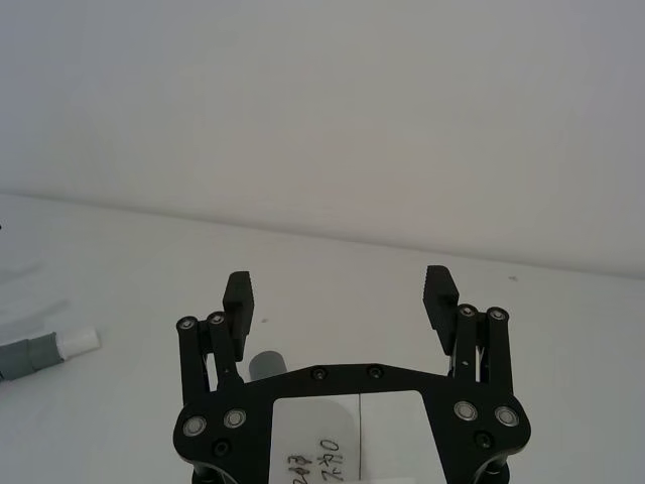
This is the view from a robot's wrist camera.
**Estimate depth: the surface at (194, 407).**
Roughly 10.9 centimeters.

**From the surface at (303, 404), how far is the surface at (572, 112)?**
Best guess: 40.2 centimeters.

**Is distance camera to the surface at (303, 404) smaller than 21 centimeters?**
Yes.

